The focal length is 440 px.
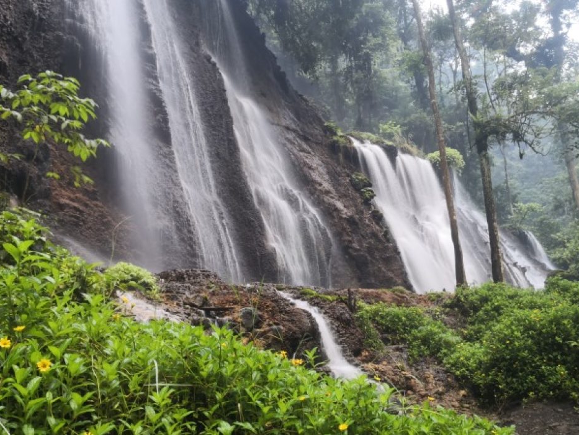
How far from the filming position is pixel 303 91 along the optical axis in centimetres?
3507

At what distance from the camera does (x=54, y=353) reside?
1.96 metres

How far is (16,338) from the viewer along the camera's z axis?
2.13 meters

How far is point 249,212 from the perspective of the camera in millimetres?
13387

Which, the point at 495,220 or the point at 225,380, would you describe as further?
the point at 495,220

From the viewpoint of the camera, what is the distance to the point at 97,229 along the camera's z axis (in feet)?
33.8

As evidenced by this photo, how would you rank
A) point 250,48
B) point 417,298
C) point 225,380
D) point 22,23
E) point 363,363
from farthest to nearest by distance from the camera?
point 250,48
point 417,298
point 22,23
point 363,363
point 225,380

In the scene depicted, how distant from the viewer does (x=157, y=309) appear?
5.84 meters

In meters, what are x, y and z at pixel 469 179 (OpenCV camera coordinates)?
(13.54, -2.87, 32.61)

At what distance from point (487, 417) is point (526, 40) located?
2216 centimetres

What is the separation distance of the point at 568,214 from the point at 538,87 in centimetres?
2490

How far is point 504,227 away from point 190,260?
23854 millimetres

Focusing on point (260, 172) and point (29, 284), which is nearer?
point (29, 284)

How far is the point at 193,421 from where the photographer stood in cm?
218

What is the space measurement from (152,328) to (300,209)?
13.1 meters

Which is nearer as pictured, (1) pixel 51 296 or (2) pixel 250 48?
(1) pixel 51 296

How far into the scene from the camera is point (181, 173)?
41.4 feet

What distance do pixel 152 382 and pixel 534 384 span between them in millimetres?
6280

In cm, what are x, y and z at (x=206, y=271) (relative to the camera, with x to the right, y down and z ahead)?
(-161, 106, 859)

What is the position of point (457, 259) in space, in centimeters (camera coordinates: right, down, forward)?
(541, 135, 1401)

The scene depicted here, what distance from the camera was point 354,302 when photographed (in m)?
9.05

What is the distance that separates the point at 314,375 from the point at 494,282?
11.6 m

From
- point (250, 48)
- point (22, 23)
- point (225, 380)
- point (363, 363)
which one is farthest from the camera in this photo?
point (250, 48)
